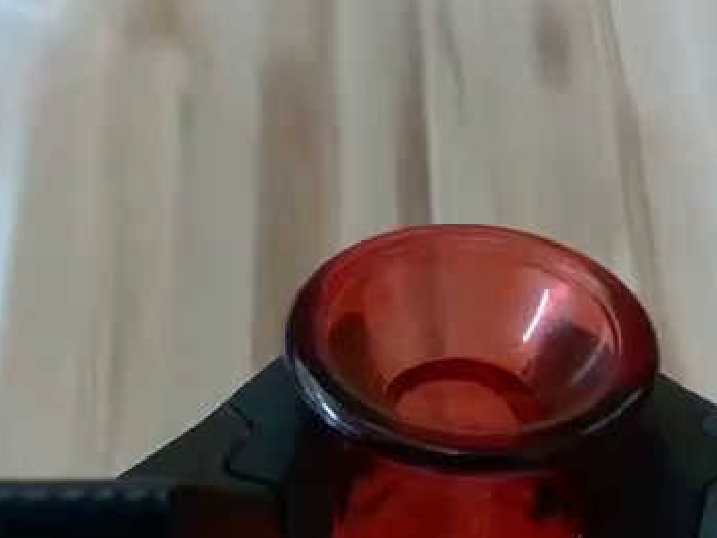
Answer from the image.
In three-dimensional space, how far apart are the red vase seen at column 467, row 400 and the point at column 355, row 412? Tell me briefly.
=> Best guess: 2.6 centimeters.
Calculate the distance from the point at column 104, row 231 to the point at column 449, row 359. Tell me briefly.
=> The distance is about 28.7 centimeters.
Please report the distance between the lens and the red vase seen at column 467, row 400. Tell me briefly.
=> 9.3 centimeters or so.
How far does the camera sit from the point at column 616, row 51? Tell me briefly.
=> I'd say 31.0 centimeters.
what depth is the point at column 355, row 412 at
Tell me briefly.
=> Roughly 7.4 centimeters.
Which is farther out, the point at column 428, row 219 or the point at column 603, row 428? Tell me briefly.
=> Probably the point at column 428, row 219.
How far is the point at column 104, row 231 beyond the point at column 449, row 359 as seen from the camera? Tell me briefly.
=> It's 24.6 centimeters deeper.
